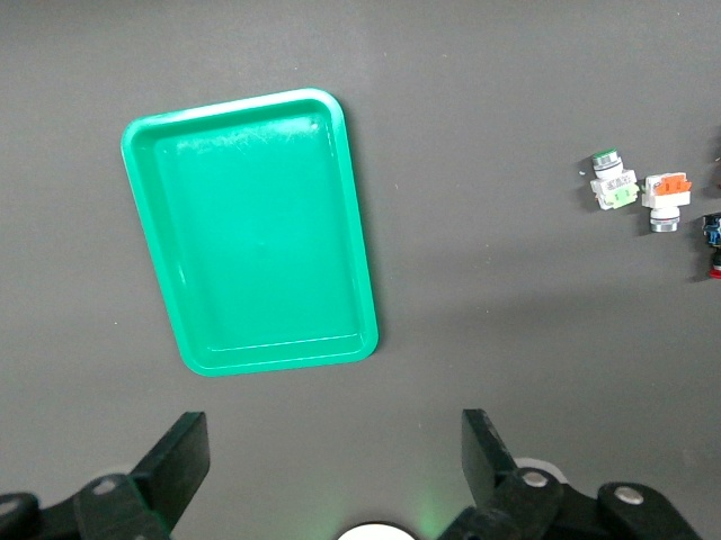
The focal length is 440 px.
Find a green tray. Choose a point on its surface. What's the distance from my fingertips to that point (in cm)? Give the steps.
Where the fingertips would meet: pixel (336, 439), depth ≈ 16.4 cm
Green tray: pixel (243, 190), depth ≈ 53.8 cm
Forward = object depth − fingertip depth = 53.8 − 16.4 = 37.4 cm
Right of the fingertips ≈ -13.8 cm
Down from the fingertips ≈ -16.6 cm
Distance = √(forward² + right² + down²) = √(37.4² + (-13.8)² + (-16.6)²) = 43.2 cm
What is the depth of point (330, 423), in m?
0.624
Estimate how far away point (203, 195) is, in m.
0.544
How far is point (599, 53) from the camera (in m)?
0.469
